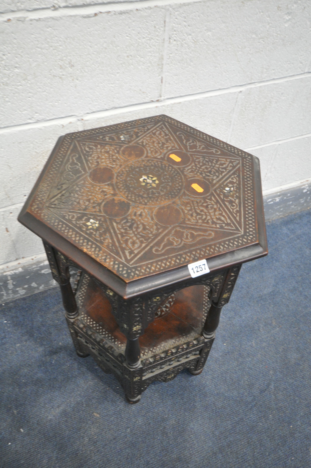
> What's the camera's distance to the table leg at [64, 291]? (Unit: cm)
102.4
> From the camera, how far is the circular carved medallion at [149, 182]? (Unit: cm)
92.8
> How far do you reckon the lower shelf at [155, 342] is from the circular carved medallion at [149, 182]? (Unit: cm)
35.5
